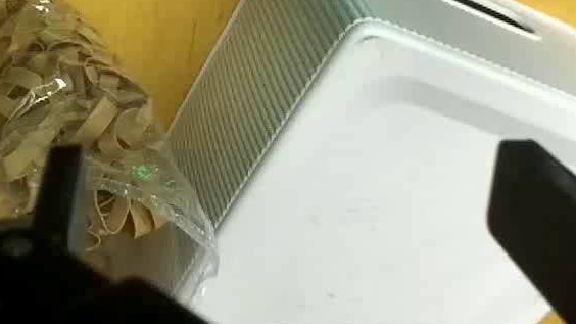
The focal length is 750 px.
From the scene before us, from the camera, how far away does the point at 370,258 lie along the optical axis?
55.9 cm

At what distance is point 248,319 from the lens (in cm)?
57.3

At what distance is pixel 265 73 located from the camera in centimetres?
51.6

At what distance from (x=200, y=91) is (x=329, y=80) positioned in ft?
0.614

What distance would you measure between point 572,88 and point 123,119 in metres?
0.293

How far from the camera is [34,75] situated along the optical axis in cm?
47.3

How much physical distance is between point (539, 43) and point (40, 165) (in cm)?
37.1

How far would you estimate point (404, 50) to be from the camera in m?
0.453

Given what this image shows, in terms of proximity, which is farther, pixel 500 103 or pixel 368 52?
pixel 500 103

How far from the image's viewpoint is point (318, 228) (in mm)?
530

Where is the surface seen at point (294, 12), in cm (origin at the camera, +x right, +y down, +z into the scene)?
(0.4, -10.0, 50.5)

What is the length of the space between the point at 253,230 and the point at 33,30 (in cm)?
20.8

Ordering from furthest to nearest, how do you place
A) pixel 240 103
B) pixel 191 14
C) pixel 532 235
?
pixel 191 14, pixel 240 103, pixel 532 235

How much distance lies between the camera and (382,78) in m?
0.461

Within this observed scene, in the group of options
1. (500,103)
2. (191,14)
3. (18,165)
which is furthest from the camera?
(191,14)

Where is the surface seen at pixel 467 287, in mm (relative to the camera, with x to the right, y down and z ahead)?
(130, 92, 602)

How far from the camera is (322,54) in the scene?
0.457 metres

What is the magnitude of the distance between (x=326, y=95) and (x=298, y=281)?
16.2 cm

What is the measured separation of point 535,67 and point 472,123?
0.061 metres

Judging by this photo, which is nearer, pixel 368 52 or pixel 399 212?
pixel 368 52

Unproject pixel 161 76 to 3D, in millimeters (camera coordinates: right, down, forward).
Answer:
(-104, -71, 613)

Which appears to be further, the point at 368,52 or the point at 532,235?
the point at 368,52

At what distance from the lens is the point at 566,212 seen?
0.461 feet
